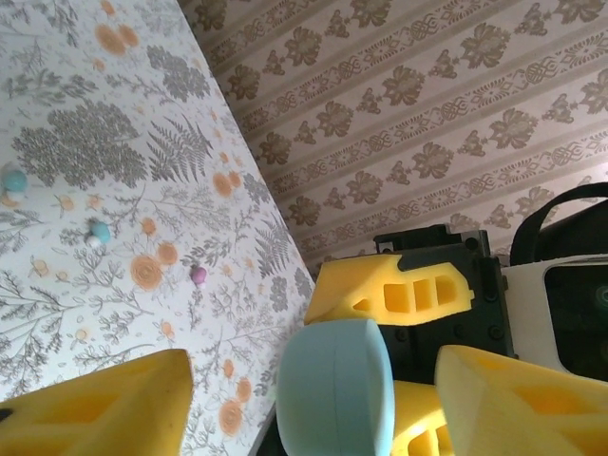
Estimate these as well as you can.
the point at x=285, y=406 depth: 8.7 cm.
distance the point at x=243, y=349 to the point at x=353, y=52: 51.9 cm.
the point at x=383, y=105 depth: 65.8 cm.
